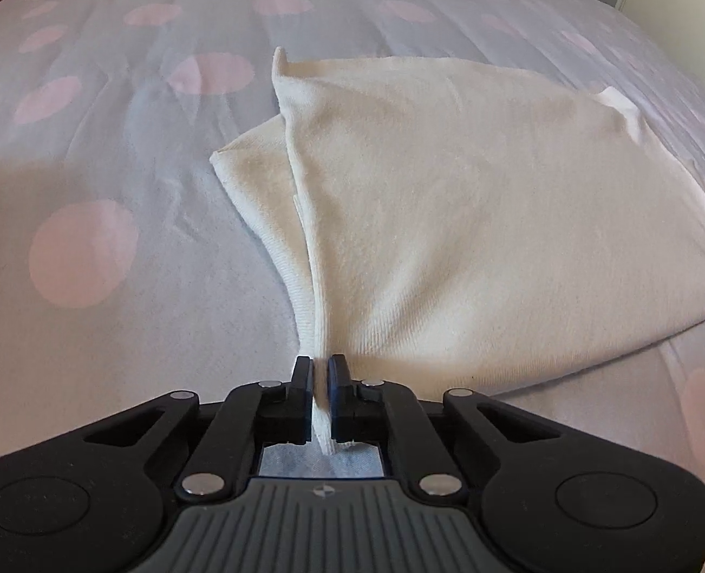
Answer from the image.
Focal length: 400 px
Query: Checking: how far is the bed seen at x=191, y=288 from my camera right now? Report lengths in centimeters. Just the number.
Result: 18.5
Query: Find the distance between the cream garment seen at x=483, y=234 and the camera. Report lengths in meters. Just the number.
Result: 0.202
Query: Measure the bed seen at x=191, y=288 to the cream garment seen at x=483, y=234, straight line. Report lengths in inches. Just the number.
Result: 5.9
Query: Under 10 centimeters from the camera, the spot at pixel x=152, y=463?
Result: Yes.
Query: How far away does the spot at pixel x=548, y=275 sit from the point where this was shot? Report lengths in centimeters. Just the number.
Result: 19.6
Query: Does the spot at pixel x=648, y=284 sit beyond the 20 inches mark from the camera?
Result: No.
